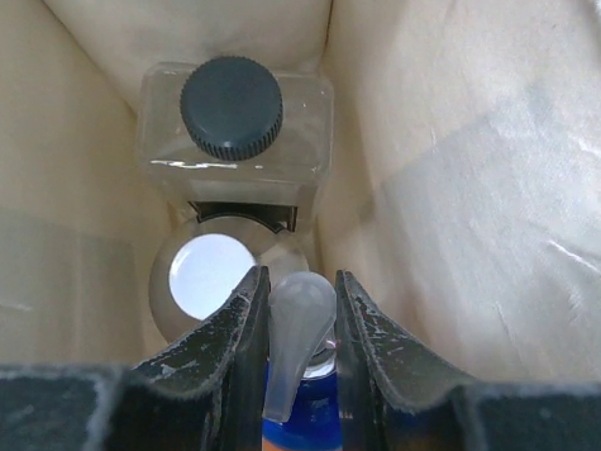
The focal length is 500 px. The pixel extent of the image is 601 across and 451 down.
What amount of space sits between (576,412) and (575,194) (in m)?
0.098

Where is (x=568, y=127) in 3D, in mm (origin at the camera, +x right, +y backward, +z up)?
(62, -112, 23)

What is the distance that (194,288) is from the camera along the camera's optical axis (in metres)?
0.163

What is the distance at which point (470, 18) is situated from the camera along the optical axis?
132mm

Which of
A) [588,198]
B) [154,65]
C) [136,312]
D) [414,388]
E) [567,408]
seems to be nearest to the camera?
[567,408]

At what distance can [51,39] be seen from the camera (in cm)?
17.4

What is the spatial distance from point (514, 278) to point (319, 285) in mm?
59

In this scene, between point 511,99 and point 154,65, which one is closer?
point 511,99

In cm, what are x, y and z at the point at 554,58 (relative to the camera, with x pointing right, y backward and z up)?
(5.7, -10.9, 3.8)

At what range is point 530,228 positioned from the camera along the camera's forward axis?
0.439 feet

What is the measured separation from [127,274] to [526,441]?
0.219 m

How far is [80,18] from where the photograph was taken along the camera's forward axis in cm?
17.3

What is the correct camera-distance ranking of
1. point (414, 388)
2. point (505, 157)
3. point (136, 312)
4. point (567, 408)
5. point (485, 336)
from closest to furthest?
point (567, 408)
point (414, 388)
point (505, 157)
point (485, 336)
point (136, 312)

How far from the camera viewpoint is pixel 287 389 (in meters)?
0.139

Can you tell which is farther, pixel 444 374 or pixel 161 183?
pixel 161 183

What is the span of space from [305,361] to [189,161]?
8.6 cm

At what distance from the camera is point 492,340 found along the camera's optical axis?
0.164 m

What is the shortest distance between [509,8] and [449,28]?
0.026 metres

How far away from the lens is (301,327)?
141 mm

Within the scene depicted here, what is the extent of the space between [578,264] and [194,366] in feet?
0.317

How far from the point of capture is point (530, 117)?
0.122 meters

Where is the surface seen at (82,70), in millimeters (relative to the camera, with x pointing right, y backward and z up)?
(-87, -197, 62)

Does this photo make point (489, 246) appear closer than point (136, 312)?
Yes
